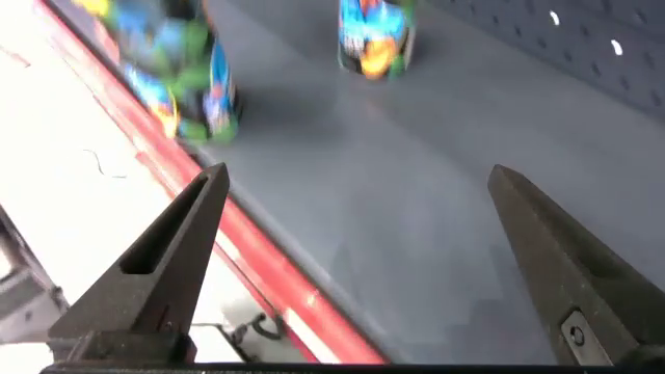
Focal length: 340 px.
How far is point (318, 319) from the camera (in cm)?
20.0
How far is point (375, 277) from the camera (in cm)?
21.2
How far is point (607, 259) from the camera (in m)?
0.081
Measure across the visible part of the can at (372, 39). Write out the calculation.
Actual size ≈ 6.0 cm
Edge pixels: (339, 39), (414, 39)
Size in pixels = 414 - 339 = 75 px
